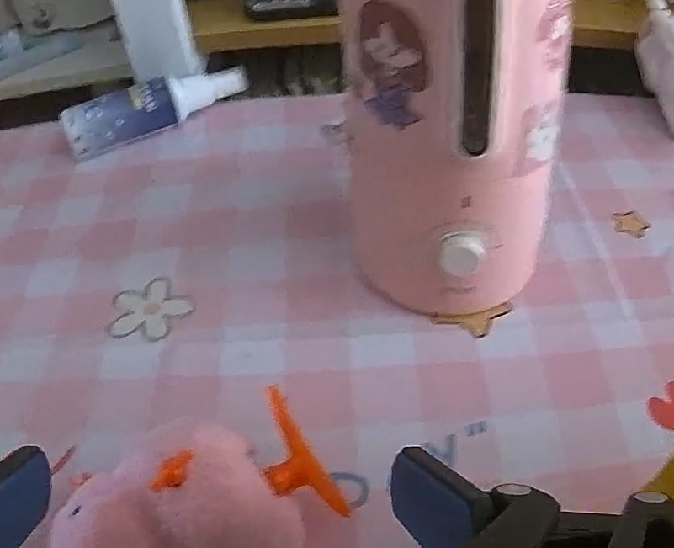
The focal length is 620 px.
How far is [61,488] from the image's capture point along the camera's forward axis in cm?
21.2

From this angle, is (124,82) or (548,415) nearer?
(548,415)

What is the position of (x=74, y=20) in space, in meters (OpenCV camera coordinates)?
(-0.230, -0.237, 0.509)

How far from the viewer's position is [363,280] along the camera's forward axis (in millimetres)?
283

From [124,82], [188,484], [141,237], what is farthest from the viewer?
[124,82]

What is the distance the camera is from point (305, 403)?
23.9cm

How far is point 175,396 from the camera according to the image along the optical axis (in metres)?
0.243

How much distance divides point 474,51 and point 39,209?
0.269 m

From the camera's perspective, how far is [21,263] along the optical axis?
0.304m

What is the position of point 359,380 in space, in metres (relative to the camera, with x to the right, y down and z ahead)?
(0.009, 0.042, 0.245)

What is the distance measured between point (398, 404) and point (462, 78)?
0.121m

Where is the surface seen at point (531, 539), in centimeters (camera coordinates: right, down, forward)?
(2.8, 3.5, 7.9)

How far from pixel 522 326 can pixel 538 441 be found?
55 mm

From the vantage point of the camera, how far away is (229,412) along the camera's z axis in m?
0.237

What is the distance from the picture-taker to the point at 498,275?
9.88 inches

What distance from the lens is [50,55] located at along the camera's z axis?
48.7 centimetres

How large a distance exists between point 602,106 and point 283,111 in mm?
214

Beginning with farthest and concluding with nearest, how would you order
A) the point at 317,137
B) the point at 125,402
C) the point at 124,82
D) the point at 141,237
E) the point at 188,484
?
the point at 124,82 > the point at 317,137 > the point at 141,237 > the point at 125,402 > the point at 188,484

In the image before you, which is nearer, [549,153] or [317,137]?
[549,153]

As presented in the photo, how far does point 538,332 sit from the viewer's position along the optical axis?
0.259 meters

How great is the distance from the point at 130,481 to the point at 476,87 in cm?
15.5

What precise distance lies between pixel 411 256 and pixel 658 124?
0.801ft
